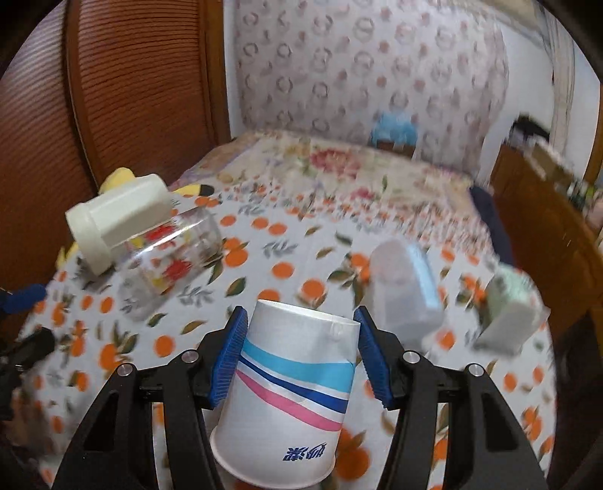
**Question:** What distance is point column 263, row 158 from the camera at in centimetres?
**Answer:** 100.6 centimeters

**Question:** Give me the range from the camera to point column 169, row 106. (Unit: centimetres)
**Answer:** 75.7 centimeters

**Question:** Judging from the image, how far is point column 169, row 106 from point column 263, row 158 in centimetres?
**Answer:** 52.5 centimeters

